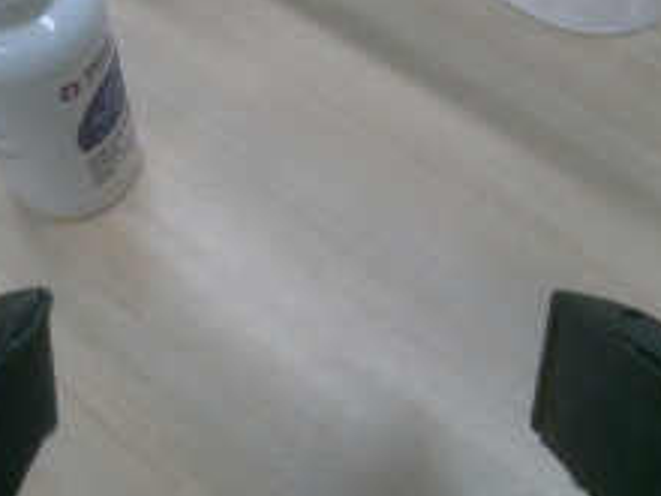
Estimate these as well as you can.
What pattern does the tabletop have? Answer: The tabletop has a pale wood-grain pattern with fine streaks.
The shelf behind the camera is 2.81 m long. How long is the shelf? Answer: The shelf is 2.81 m long.
What depth would a depth sensor at the camera report for pixel <244, 55>? Answer: 15.7 cm
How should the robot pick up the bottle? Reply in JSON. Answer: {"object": "bottle", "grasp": "close the jaws around opposite sides of its body", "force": "gentle but firm", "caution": "keep it upright and avoid tipping it over"}
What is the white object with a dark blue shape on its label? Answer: A white bottle
